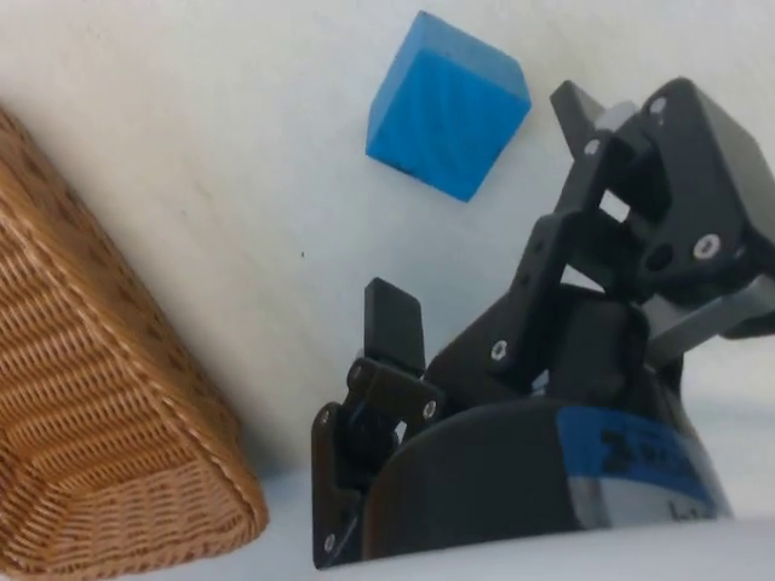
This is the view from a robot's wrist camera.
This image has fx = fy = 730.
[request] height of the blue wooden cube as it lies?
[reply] around 5.0 centimetres
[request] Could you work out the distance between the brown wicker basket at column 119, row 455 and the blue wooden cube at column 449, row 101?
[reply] around 31.3 centimetres
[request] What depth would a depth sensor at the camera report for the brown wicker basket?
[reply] around 46.1 centimetres
